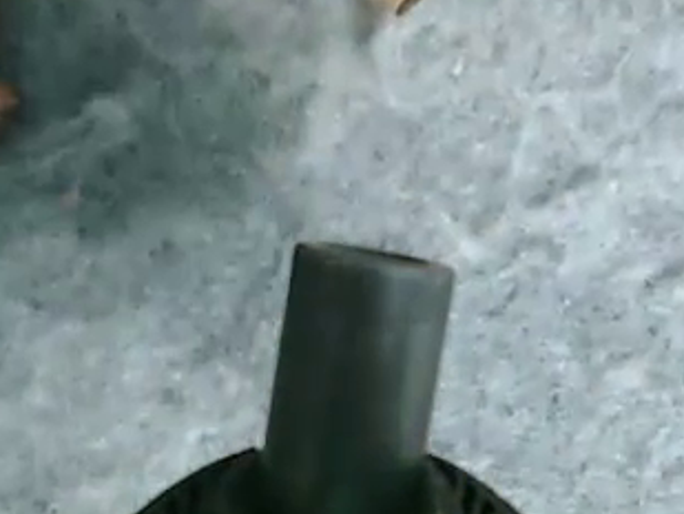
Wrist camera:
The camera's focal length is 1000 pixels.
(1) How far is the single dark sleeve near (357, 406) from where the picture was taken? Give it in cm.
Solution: Looking through the camera, the single dark sleeve near (357, 406) is about 11.4 cm away.
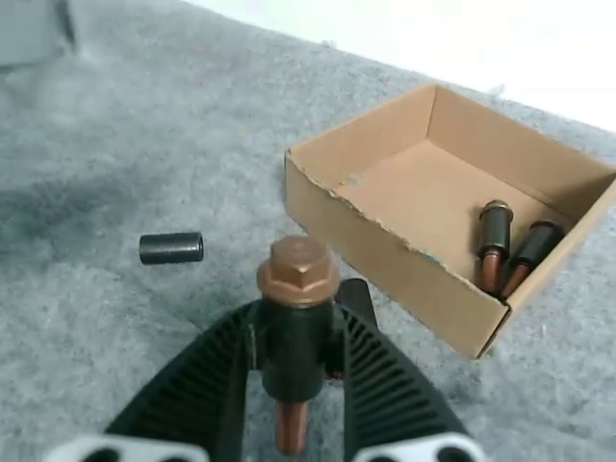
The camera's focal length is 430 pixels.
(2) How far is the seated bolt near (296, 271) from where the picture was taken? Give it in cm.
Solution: Looking through the camera, the seated bolt near (296, 271) is about 10.6 cm away.
